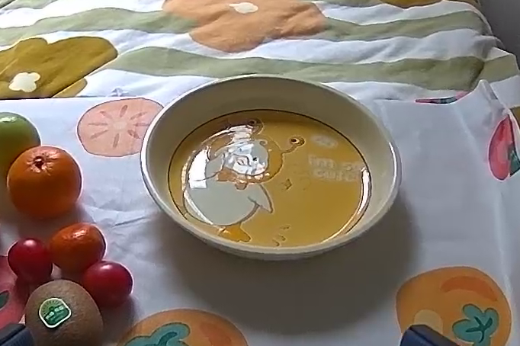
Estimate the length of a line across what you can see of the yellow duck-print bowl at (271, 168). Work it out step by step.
Actual span ≈ 19.8 cm
Edges: (142, 148), (399, 187)
Span in the image = √((399 - 142)² + (187 - 148)²) = 260 px
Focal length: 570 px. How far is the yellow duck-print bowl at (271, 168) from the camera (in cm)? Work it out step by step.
Depth = focal length · actual span / span in the image = 570 · 19.8 / 260 = 43.4 cm
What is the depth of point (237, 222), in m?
0.426
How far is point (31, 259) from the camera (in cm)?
38.4
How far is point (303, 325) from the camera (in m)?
0.371
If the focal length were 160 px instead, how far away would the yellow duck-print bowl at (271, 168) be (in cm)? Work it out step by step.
Depth = focal length · actual span / span in the image = 160 · 19.8 / 260 = 12.2 cm
